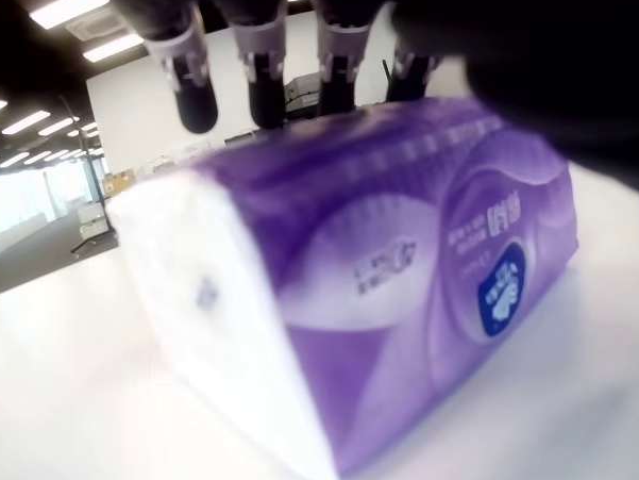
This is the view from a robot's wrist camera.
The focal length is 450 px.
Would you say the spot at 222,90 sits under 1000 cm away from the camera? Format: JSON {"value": true}
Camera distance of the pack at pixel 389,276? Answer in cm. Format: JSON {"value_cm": 7.9}
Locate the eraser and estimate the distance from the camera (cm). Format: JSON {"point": null, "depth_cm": null}
